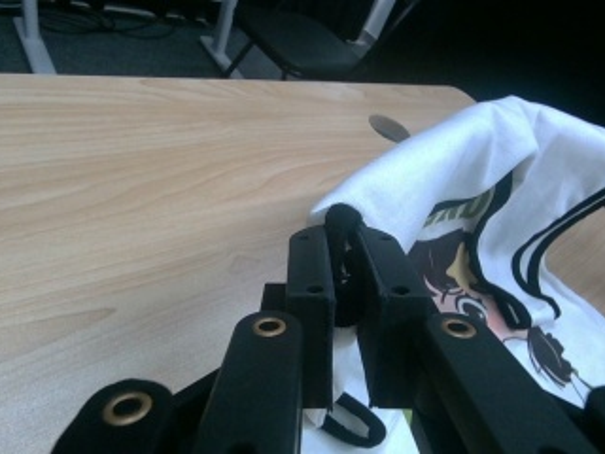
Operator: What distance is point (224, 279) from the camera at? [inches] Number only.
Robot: 8.8
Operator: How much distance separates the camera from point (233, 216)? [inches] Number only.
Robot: 10.2
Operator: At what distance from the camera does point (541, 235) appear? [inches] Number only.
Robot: 10.6
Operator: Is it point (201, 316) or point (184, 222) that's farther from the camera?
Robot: point (184, 222)
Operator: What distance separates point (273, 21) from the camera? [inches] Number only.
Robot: 50.6
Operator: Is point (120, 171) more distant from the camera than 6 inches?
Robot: Yep.
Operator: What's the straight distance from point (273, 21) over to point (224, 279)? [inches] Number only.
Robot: 49.5
